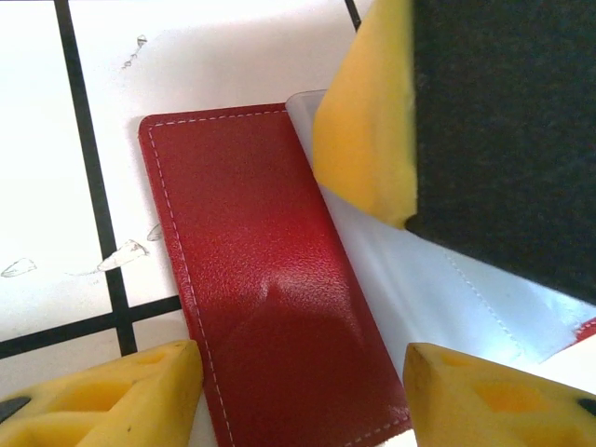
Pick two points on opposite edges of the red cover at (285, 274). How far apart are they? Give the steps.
Physical size ~ 4.8 cm
Opposite edges: (182, 301), (347, 258)
Apparent size = sqrt((347 - 182)**2 + (301 - 258)**2) = 171 px
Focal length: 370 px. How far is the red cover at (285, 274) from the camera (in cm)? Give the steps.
Distance = focal length * physical size / apparent size = 370 * 4.8 / 171 = 10.4 cm
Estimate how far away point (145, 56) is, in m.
0.115
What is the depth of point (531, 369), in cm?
10.9
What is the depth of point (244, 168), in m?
0.111
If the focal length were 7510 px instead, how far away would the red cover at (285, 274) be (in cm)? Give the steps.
Distance = focal length * physical size / apparent size = 7510 * 4.8 / 171 = 210.8 cm
